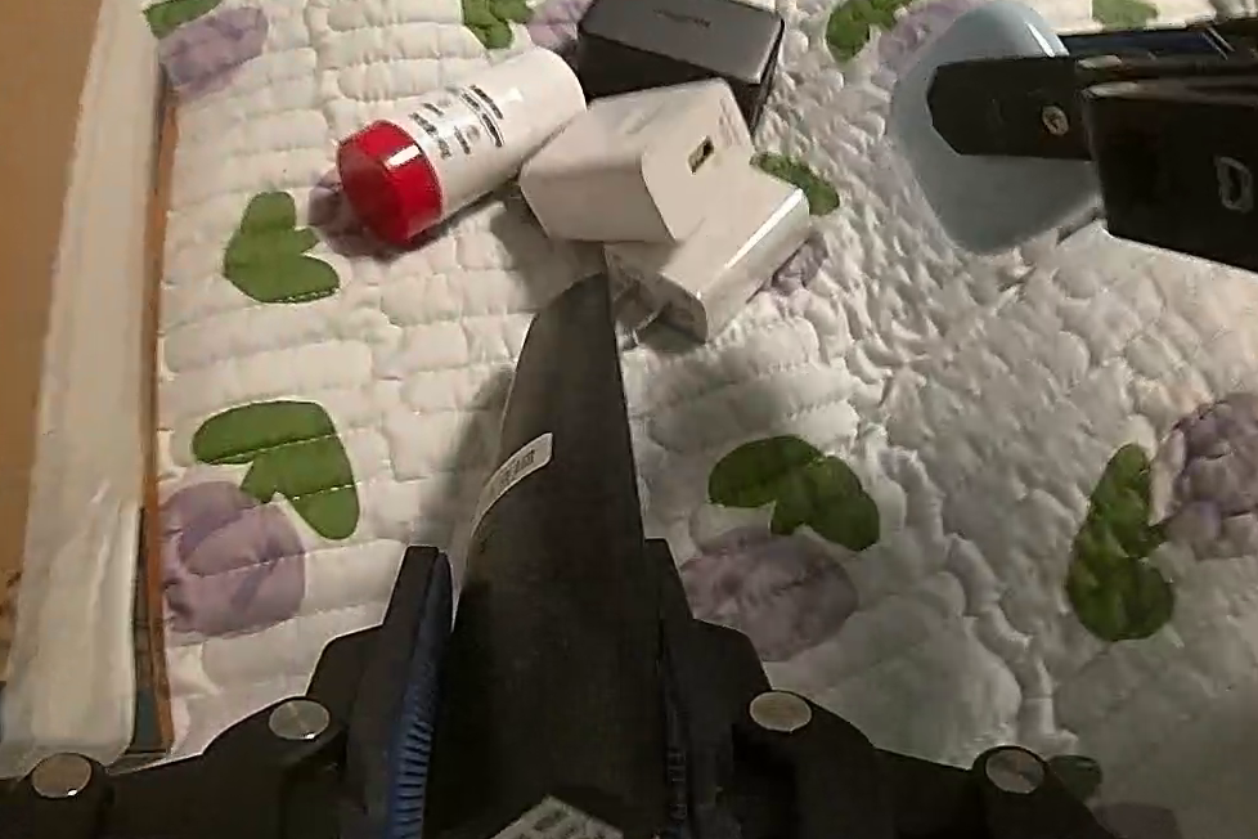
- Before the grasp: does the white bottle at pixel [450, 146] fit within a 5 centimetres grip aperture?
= yep
